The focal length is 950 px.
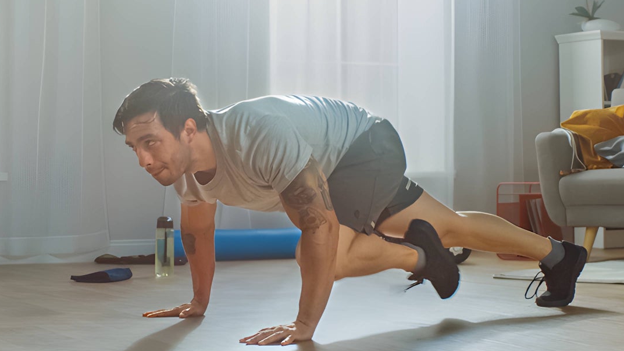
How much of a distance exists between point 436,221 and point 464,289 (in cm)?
80

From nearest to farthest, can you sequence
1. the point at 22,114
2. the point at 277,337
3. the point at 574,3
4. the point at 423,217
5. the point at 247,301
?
1. the point at 277,337
2. the point at 423,217
3. the point at 247,301
4. the point at 22,114
5. the point at 574,3

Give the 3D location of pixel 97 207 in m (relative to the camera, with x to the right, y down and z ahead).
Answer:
(-0.96, 0.14, 4.23)

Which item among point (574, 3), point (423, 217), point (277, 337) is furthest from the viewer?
point (574, 3)

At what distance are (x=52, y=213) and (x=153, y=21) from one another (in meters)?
1.04

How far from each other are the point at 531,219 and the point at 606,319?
2.35 m

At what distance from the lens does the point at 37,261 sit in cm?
409

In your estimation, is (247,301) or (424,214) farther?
(247,301)

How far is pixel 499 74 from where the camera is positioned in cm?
522

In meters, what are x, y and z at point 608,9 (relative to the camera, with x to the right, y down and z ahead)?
(1.77, -1.00, 5.71)

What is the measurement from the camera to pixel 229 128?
1.98 m

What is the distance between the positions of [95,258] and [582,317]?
2410 millimetres

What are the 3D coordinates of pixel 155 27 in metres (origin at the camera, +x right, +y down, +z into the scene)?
(-0.75, -0.71, 4.45)

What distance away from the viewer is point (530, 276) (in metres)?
3.38

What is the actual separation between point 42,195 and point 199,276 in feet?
6.49

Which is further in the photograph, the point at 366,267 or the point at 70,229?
the point at 70,229

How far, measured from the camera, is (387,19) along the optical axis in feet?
16.1

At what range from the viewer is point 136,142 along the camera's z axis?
194 centimetres

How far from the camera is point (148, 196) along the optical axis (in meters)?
4.43

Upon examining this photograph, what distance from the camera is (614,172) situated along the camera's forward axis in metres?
4.09

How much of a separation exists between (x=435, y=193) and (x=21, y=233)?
6.97 ft

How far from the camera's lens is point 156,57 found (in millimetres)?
4448

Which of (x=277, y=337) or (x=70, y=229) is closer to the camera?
(x=277, y=337)
